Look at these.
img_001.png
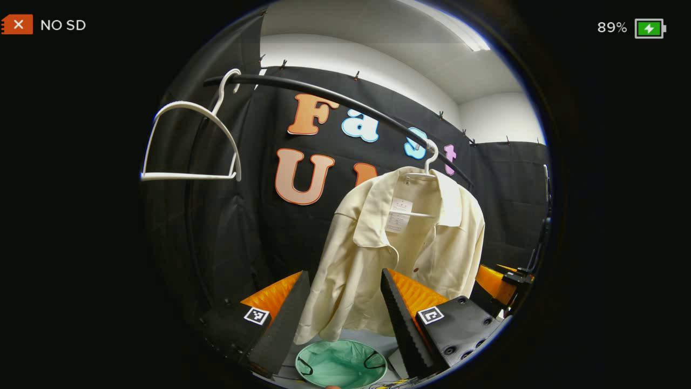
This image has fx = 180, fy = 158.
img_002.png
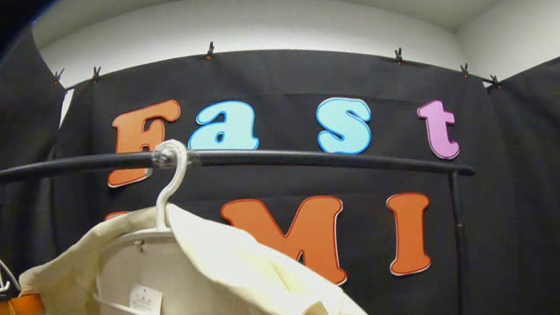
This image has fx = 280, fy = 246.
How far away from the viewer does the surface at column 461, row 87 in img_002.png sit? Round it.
It's 104 cm away.
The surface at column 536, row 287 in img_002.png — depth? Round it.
Approximately 59 cm.
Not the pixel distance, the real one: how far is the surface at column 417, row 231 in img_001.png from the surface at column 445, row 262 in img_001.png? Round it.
roughly 13 cm
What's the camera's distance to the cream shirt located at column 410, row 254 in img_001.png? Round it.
Roughly 37 cm.
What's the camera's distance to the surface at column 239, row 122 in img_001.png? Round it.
Depth: 85 cm.
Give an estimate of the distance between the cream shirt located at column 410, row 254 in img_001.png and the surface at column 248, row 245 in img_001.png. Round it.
The distance is about 103 cm.
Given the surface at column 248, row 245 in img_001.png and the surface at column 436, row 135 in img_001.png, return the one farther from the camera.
Probably the surface at column 436, row 135 in img_001.png.
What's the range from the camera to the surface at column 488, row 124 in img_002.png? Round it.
96 cm or so.
